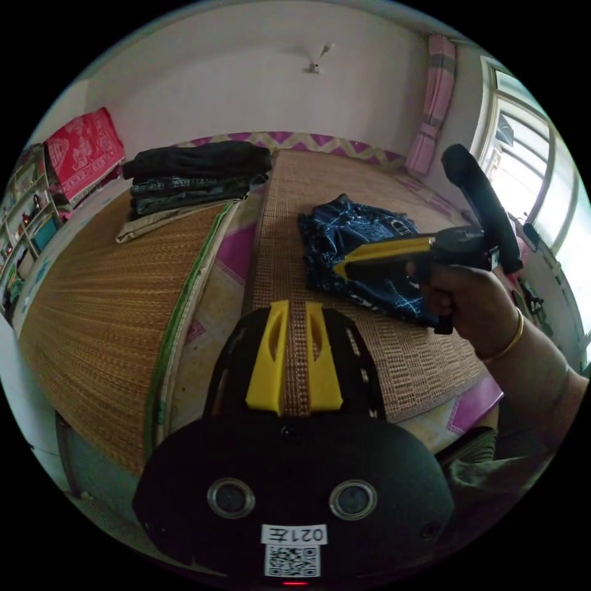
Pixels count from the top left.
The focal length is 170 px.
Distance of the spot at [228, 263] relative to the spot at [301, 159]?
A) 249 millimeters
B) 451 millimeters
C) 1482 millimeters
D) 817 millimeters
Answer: C)
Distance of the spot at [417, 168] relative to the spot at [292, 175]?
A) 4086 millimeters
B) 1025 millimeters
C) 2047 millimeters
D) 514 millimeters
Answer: C)
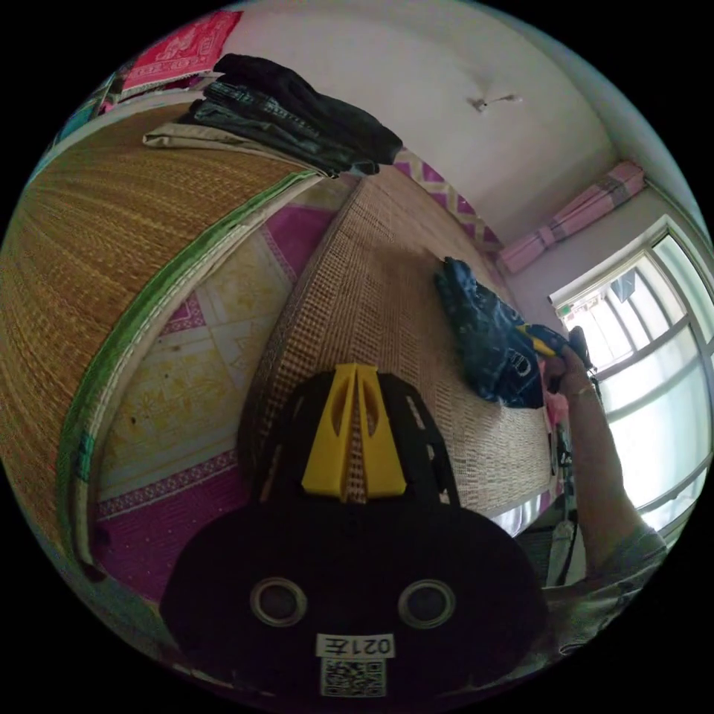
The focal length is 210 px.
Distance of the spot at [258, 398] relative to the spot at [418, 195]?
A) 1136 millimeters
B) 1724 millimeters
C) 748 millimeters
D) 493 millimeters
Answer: B)
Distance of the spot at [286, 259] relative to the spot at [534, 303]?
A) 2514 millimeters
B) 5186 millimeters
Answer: A)
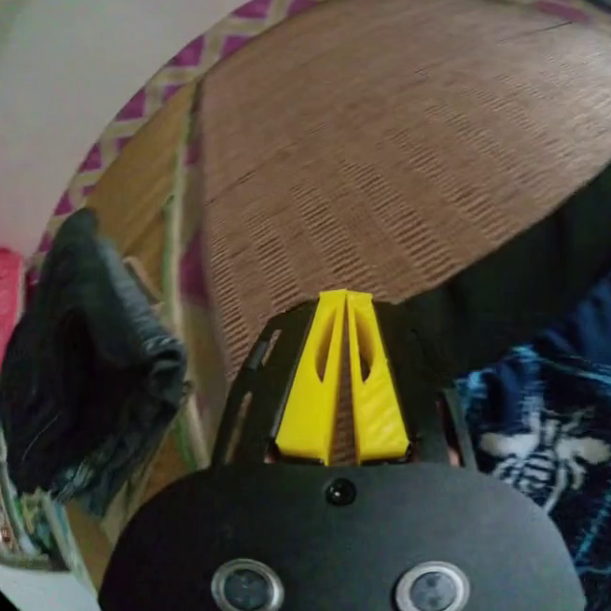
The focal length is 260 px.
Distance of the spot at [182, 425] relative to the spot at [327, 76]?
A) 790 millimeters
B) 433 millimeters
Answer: A)
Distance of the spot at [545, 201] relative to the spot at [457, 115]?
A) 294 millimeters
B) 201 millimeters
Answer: B)
